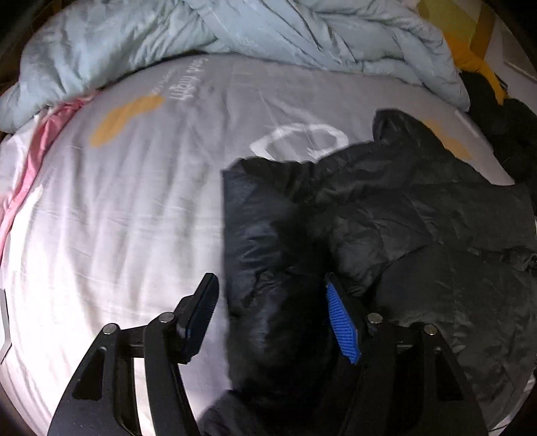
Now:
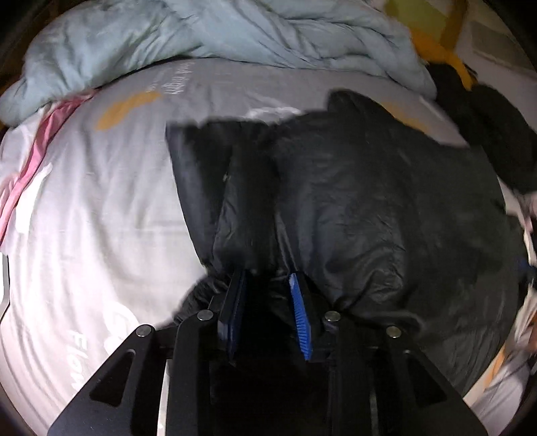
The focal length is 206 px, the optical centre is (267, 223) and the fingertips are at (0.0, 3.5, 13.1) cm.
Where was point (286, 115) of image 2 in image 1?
[323, 140]
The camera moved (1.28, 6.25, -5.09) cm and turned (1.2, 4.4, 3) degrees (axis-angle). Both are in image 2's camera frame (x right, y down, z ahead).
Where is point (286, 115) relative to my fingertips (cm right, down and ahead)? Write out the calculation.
Same point in image 1: (323, 140)
Lens distortion: too large to triangulate
Depth by eye ≈ 28.4 cm
Right of the camera ≈ 2.9 cm
Down from the camera ≈ -16.6 cm
From the fingertips = (right, down, depth) − fingertips = (2.9, -16.6, 28.4) − (0.0, 3.5, 13.1) = (2.9, -20.1, 15.3) cm
Between the fingers? no
